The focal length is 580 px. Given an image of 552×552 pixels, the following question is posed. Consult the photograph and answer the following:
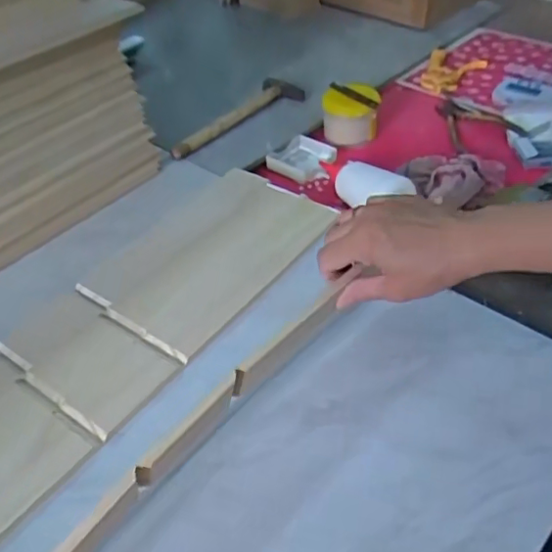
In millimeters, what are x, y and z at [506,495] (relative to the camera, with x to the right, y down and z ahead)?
(172, 164, 432)

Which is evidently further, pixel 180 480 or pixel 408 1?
pixel 408 1

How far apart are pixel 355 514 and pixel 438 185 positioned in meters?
0.437

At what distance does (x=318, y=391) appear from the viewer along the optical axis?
510 millimetres

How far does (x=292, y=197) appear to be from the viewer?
0.719 metres

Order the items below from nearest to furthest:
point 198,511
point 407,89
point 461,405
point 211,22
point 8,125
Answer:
point 198,511, point 461,405, point 8,125, point 407,89, point 211,22

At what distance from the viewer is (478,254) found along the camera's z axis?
16.80 inches

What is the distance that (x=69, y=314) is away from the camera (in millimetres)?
585

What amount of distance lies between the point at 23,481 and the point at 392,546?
0.960ft

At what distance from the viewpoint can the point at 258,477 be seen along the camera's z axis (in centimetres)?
45.2

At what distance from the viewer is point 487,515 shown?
420 millimetres

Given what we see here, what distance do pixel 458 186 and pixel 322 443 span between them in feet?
1.280

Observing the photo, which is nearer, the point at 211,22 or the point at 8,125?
the point at 8,125

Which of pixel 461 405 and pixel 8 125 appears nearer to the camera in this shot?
pixel 461 405

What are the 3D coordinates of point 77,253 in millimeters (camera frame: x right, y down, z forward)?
(-225, -25, 655)

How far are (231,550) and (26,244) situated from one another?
429mm

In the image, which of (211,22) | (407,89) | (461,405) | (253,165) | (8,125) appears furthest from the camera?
(211,22)

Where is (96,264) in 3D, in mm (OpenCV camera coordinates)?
(-199, -12, 641)

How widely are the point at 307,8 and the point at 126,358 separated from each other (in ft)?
3.103

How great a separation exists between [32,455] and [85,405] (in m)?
0.057

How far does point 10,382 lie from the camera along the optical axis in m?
0.529

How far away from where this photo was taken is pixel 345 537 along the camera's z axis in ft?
1.367

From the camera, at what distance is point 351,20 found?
115.0cm
